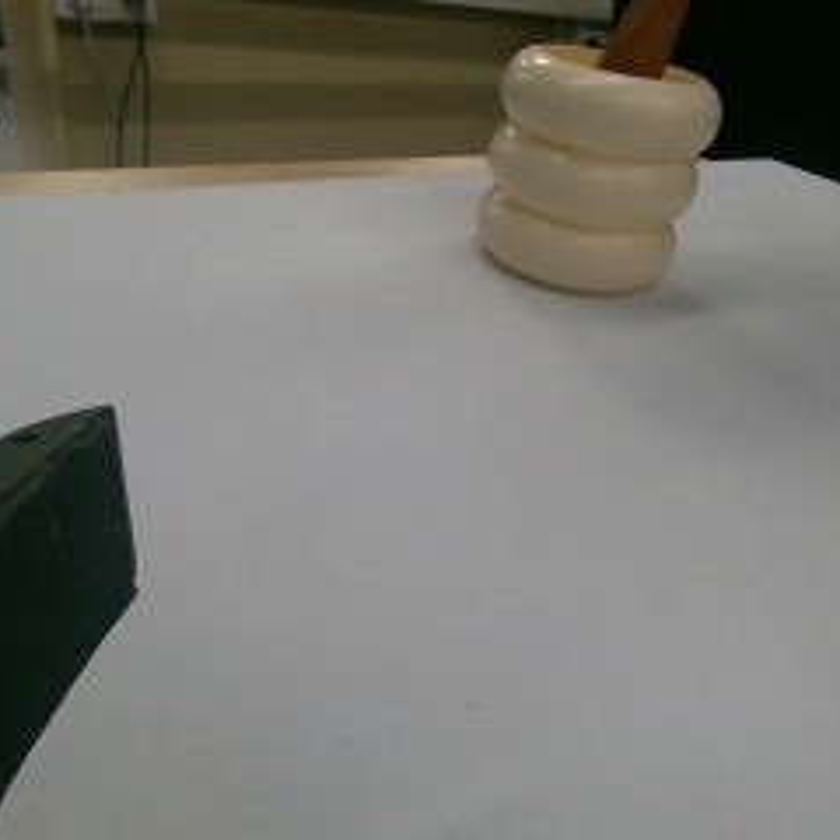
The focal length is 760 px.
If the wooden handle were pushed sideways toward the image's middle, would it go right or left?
left
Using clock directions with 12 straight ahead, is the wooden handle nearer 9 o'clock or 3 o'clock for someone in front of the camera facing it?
9 o'clock
